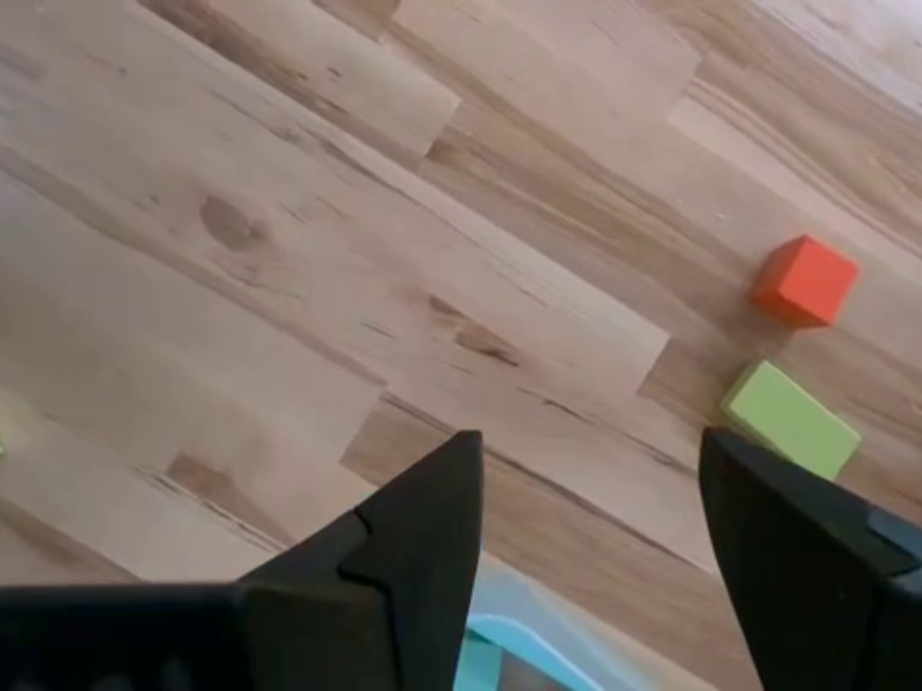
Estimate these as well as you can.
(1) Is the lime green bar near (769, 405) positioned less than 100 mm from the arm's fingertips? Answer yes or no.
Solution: No
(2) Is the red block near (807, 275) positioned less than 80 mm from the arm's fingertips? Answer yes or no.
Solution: No
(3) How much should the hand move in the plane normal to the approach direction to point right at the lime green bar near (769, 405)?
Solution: 94 mm to the right, 70 mm down
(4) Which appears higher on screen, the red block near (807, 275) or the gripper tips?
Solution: The red block near (807, 275)
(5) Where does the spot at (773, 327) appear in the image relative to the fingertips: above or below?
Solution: Above
